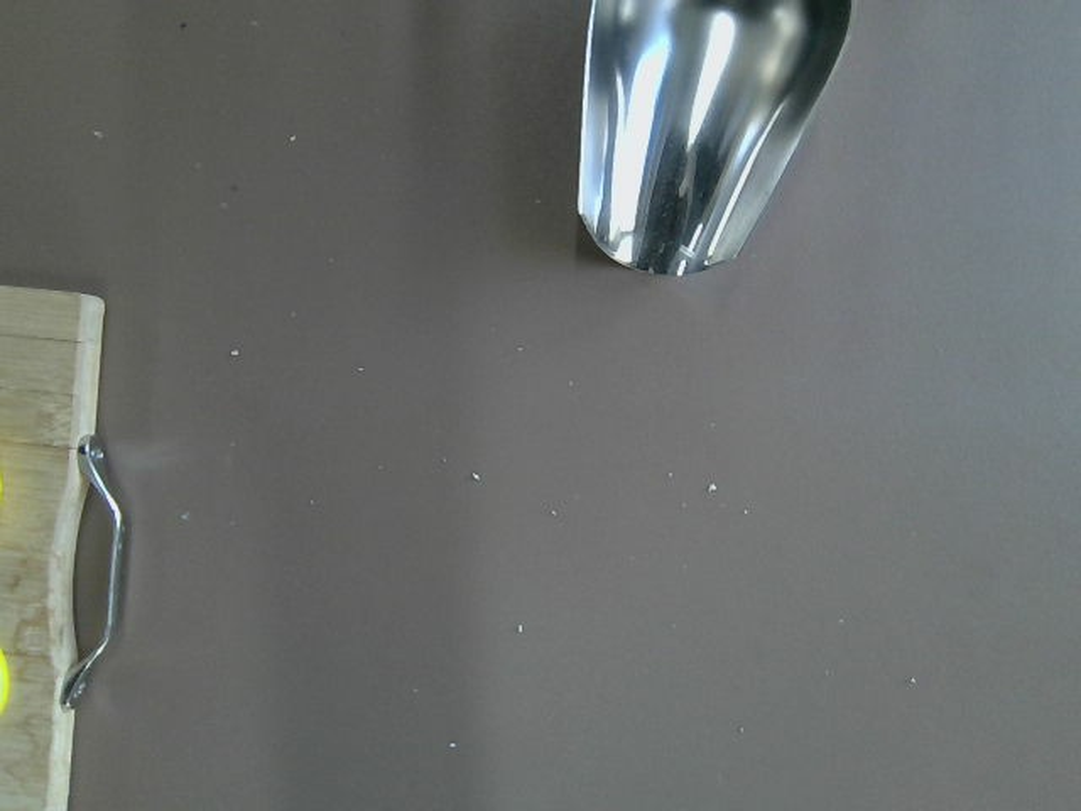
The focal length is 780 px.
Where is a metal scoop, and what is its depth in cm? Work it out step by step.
Position in the image: (703, 88)
Opposite edges: (581, 137), (799, 137)
Size in the image = 799 - 581 = 218 px
Physical size ≈ 8.6 cm
Distance = focal length · physical size / size in the image = 780 · 8.6 / 218 = 30.8 cm
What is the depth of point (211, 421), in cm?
34.1
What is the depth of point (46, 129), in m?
0.339
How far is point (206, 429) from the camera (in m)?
0.341
